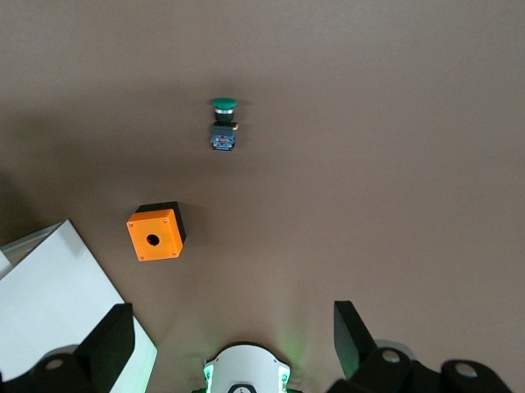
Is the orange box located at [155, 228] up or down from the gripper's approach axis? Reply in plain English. For pointing at the orange box located at [155, 228], the required vertical shift in the gripper's own frame is down.
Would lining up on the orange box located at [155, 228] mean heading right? no
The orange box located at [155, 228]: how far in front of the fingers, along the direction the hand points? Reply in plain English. The orange box located at [155, 228] lies ahead of the gripper tips, along the gripper axis, by 39.5 cm.
